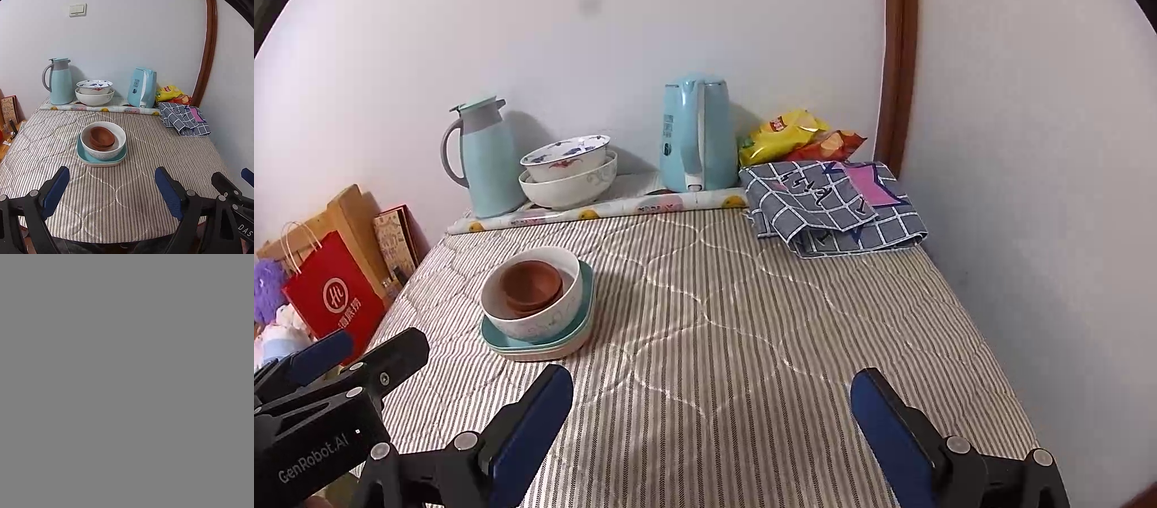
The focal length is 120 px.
<question>I'm wondering how far the blue-flowered bowl near [94, 84] is from the striped quilted cloth near [114, 205]. (in m) Number only.</question>
<answer>0.596</answer>
<question>i need the depth for the cream plate near [103, 164]
(in m) Number only.</question>
<answer>0.301</answer>
<question>How distant is the cream plate near [103, 164] from the surface at [147, 190]? (in m) Number only.</question>
<answer>0.137</answer>
<question>Which is closer to the camera if you compare the striped quilted cloth near [114, 205] and the larger white bowl near [94, 98]?</question>
<answer>striped quilted cloth</answer>
